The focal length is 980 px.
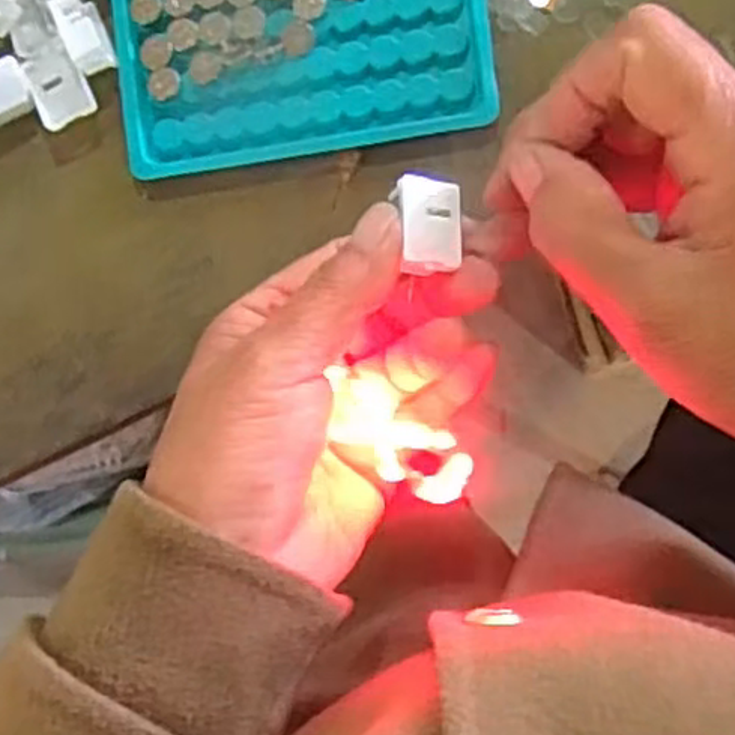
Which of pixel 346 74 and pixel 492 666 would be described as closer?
pixel 492 666

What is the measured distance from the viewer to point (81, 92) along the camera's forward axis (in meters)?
0.346

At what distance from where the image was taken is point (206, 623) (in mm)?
252

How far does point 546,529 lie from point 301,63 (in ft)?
0.637

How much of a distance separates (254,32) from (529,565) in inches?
8.47

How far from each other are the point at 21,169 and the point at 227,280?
8.8 centimetres

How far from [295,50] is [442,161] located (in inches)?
2.50

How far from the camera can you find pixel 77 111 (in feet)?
1.138

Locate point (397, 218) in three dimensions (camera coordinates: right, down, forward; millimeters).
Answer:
(9, -43, 283)

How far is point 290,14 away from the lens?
34.1cm

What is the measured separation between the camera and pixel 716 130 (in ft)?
0.752

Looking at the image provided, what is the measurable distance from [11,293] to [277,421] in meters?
0.151

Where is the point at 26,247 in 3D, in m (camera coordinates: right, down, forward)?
(-0.125, -0.044, 0.359)

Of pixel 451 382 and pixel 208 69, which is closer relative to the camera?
pixel 451 382

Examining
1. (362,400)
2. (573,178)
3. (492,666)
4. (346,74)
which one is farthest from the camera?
(346,74)

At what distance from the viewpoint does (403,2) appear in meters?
0.342

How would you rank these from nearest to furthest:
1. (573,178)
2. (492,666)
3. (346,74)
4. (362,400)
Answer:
1. (492,666)
2. (573,178)
3. (362,400)
4. (346,74)

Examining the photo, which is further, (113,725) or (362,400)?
(362,400)

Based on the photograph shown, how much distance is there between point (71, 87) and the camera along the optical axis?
1.137ft

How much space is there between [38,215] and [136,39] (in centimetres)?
7.2

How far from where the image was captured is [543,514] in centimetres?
38.3

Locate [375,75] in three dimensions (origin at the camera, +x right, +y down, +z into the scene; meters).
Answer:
(0.003, -0.100, 0.341)

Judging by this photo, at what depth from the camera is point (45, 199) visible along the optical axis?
35.8 cm
